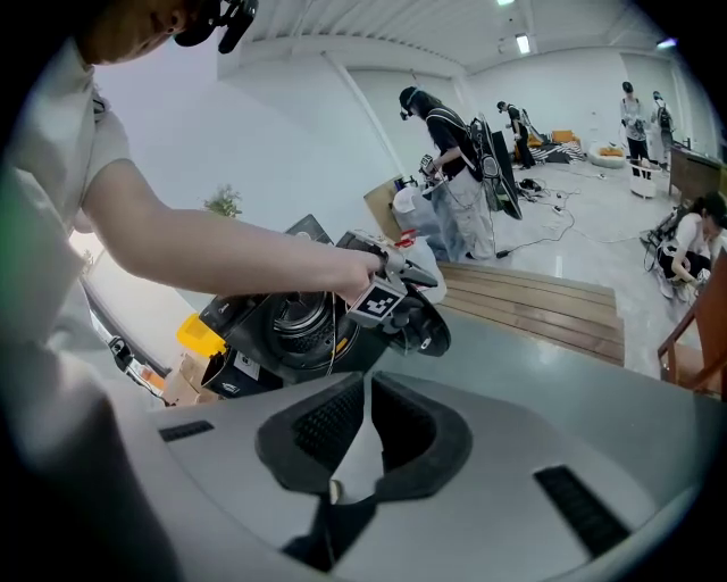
Query: Of the pale sticker at (241, 364) and pixel (394, 327), which sits deeper in the scene? Use a full sentence.
Result: For the pale sticker at (241, 364) versus pixel (394, 327), the deeper object is the pale sticker at (241, 364).
Query: What is the depth value of pixel (445, 194)? Tell me briefly.
Result: The distance between the lens and pixel (445, 194) is 1342 mm.
Query: what depth is pixel (345, 287) at
Tell me briefly.
Result: The range from the camera to pixel (345, 287) is 209 mm.
Query: Not the pixel distance, the real one: how far is pixel (445, 194) from the pale sticker at (241, 364)? Use a full sentence.
Result: From pixel (445, 194) to the pale sticker at (241, 364) it is 2071 mm.
Query: How far away from the viewer does pixel (281, 366) sit? Tell me briefly.
Result: The distance from the camera to pixel (281, 366) is 681 mm.
Query: Pixel (245, 200) is how far from the camera? Tell me briefly.
Result: In camera coordinates, pixel (245, 200) has a depth of 991 mm.
Query: how far away is pixel (462, 300) from pixel (286, 194)
Use a full sentence.
Result: Measured in 3D, the distance from pixel (286, 194) to pixel (462, 300) is 1484 mm.
